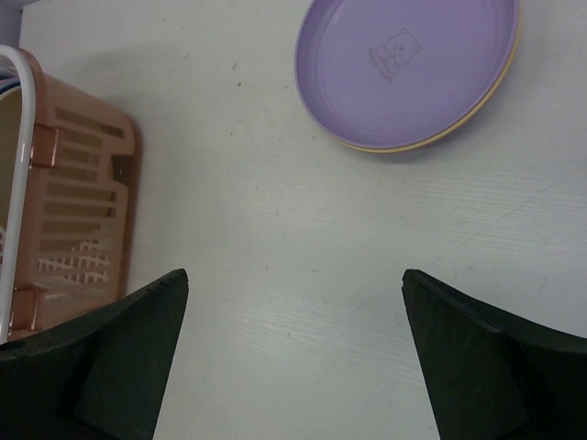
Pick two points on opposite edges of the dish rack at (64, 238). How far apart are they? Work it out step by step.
Physical span ≈ 15.1 cm
Opposite edges: (7, 194), (128, 194)
Span in pixels = 128 - 7 = 121 px
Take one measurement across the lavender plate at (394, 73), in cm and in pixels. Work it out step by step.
Physical span ≈ 19.0 cm
Opposite edges: (296, 76), (503, 76)
Span in pixels = 503 - 296 = 207 px
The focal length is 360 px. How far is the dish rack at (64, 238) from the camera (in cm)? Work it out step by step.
Distance = focal length · physical span / span in pixels = 360 · 15.1 / 121 = 44.9 cm
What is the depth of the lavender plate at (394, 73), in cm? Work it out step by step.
Distance = focal length · physical span / span in pixels = 360 · 19.0 / 207 = 33.0 cm
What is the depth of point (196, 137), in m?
0.478
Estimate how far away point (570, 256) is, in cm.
28.6
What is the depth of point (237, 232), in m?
0.437
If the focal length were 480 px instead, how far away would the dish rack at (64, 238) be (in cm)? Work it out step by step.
Distance = focal length · physical span / span in pixels = 480 · 15.1 / 121 = 59.9 cm
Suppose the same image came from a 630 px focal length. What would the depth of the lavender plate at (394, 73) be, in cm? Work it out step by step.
Distance = focal length · physical span / span in pixels = 630 · 19.0 / 207 = 57.8 cm
